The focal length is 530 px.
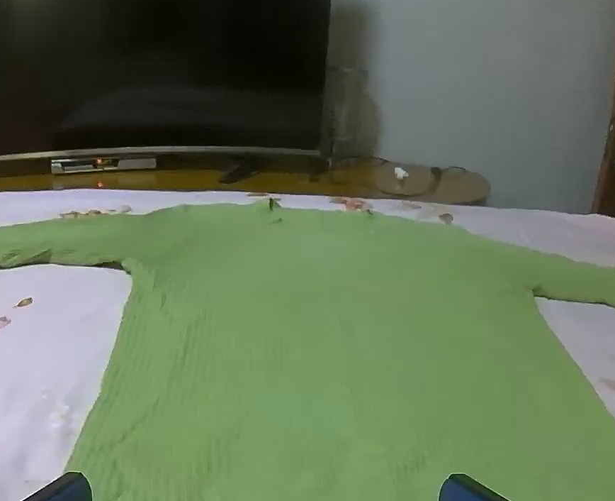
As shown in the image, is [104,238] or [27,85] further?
[27,85]

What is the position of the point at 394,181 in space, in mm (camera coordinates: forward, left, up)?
(1320, -216, 176)

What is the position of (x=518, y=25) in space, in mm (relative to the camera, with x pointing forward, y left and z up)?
(1439, -640, 706)

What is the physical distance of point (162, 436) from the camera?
31.7 cm

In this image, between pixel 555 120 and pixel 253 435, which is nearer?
pixel 253 435

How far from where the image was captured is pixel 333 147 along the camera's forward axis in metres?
1.348

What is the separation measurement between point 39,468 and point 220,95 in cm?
106.3

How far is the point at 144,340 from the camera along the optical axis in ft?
1.366

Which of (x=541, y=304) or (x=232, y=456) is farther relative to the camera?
(x=541, y=304)

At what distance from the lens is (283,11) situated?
114.4 cm

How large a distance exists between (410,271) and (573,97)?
129.8 centimetres

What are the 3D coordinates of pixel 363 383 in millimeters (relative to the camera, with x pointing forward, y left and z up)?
(394, -43, -99)

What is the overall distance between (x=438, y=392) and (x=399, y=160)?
125.6cm

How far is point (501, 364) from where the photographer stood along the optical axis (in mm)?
437

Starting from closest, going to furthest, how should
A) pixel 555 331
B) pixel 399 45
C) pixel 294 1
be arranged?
1. pixel 555 331
2. pixel 294 1
3. pixel 399 45

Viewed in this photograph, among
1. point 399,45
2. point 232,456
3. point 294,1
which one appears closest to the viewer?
point 232,456

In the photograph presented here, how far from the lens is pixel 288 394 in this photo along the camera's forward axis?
14.66 inches

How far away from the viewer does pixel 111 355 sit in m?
0.397

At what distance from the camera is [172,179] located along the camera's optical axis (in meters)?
1.220

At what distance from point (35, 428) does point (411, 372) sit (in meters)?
0.285

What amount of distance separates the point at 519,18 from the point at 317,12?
695 millimetres

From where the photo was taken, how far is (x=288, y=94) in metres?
1.227

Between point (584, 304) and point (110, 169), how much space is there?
1091 mm
